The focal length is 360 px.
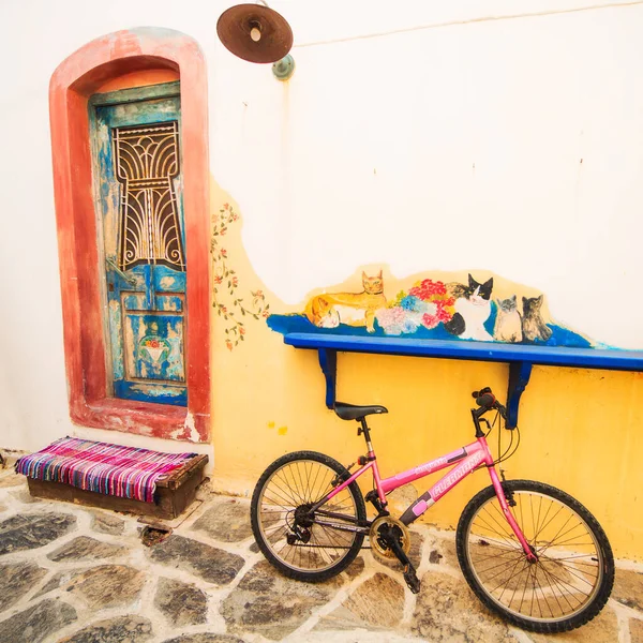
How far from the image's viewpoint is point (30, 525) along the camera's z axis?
266cm

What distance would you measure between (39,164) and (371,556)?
413 centimetres

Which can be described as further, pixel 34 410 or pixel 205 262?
pixel 34 410

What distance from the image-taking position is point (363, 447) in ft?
8.87

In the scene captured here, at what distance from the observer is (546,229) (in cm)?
228

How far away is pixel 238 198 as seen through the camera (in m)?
2.75

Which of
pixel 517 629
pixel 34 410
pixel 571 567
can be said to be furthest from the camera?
pixel 34 410

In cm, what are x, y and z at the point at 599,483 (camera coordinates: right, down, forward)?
(180, 105, 236)

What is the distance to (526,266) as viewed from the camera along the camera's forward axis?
7.64ft

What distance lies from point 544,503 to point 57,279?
426 cm

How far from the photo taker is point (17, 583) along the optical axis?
213cm

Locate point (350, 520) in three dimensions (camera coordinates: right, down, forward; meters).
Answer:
(0.18, 1.18, 2.17)

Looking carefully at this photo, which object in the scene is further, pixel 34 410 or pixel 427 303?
pixel 34 410

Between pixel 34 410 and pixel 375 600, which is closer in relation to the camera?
pixel 375 600

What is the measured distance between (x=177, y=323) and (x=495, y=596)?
2.99 metres

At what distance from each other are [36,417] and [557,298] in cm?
454

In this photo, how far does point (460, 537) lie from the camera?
2.02 metres

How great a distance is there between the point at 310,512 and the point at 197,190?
2.41 meters

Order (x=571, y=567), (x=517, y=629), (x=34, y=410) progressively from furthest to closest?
(x=34, y=410)
(x=571, y=567)
(x=517, y=629)

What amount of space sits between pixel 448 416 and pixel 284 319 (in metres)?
1.36

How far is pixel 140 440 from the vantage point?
125 inches

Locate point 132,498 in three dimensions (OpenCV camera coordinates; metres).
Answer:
(-1.42, 1.33, 2.73)

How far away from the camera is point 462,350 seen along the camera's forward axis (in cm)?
212
